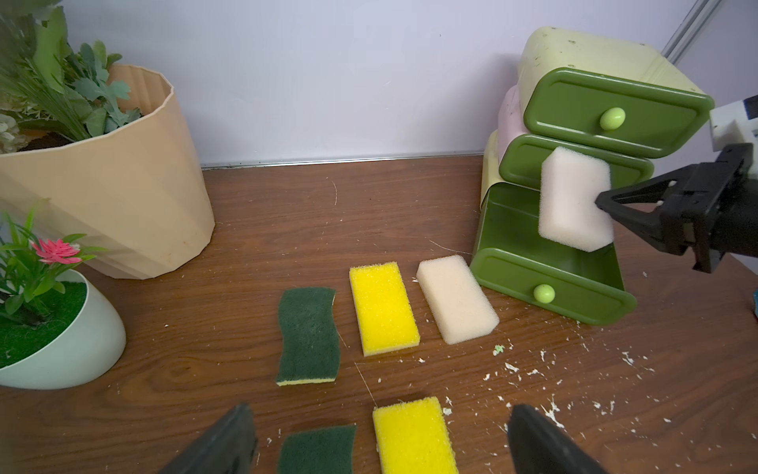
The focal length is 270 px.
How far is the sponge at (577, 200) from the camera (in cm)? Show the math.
Real size ≈ 11.7 cm
Edge pixels: (575, 248), (579, 153)
Apparent size = √((579 − 575)² + (248 − 153)²) = 95 px
Depth = focal length × real size / apparent size = 270 × 11.7 / 95 = 33.3 cm
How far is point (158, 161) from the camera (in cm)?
27.3
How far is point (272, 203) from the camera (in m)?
0.471
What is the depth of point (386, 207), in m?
0.489
